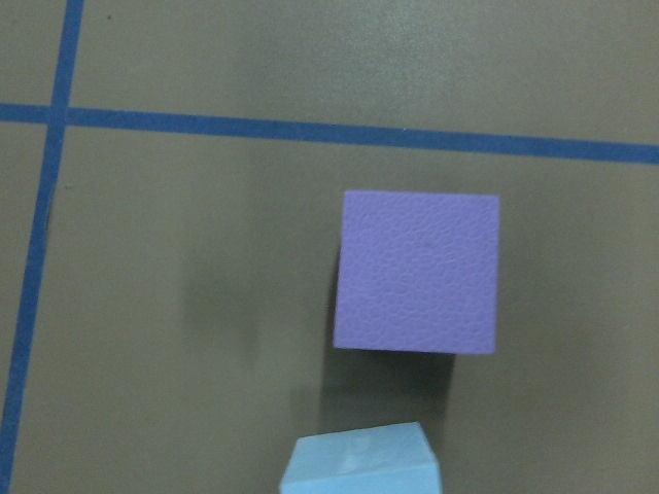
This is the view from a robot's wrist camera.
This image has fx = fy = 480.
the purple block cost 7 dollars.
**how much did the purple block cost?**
7 dollars

**Need depth of the purple block at (417, 272) from the camera. Answer in cm. Format: JSON**
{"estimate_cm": 18.3}

**With the gripper opened to 3 cm, will the purple block at (417, 272) fit between the fingers? Format: JSON**
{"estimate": false}

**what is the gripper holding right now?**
no gripper fingers are in view, so i can't see it holding anything.

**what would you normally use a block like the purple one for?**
stacking or building

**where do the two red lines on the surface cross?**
the lines are actually blue, and they cross near the upper left.

